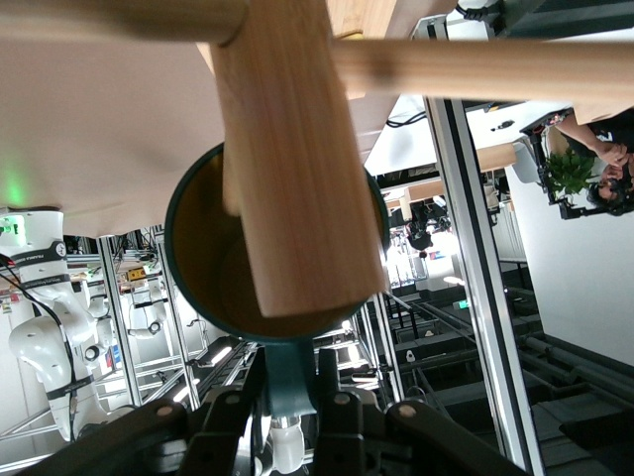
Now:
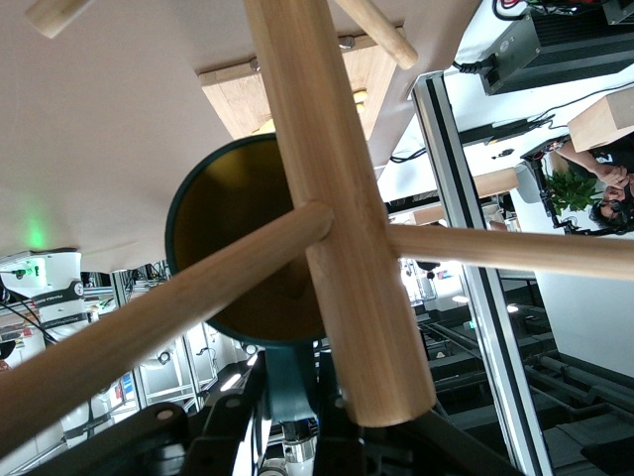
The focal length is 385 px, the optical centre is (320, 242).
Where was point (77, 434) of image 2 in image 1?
[59, 395]
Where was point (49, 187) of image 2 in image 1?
[20, 132]
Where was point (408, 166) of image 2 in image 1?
[405, 132]
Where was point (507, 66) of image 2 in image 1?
[515, 12]
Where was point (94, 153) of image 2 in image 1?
[67, 92]
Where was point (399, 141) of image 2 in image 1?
[396, 102]
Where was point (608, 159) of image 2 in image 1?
[608, 137]
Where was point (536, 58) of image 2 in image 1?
[546, 1]
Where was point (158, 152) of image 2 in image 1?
[138, 96]
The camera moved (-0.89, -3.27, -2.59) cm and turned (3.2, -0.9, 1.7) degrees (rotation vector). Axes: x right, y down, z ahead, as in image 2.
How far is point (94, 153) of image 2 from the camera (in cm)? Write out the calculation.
Same point in image 1: (67, 92)
Lens distortion: small
With the camera's turn undone = (67, 92) rotated by (-3.2, 0.9, -1.7) degrees = (76, 125)
Parallax in y = 125 - 153 = -28 px
Pixels from centre = 125 - 242 = -117 px
Depth = (focal length × move down - pixels from centre × move ahead) / parallax = (385 × (-3.27) - (-117) × (-2.59)) / (-28) = (-1258.95 - 303.03) / (-28) = -1561.98 / (-28) = 55.8 cm
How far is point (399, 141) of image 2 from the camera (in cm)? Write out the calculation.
Same point in image 1: (396, 102)
Lens distortion: small
With the camera's turn undone = (396, 102) rotated by (-3.2, 0.9, -1.7) degrees = (397, 123)
Parallax in y = 123 - 141 = -18 px
Pixels from centre = 123 - 242 = -119 px
Depth = (focal length × move down - pixels from centre × move ahead) / parallax = (385 × (-3.27) - (-119) × (-2.59)) / (-18) = (-1258.95 - 308.21) / (-18) = -1567.16 / (-18) = 87.1 cm
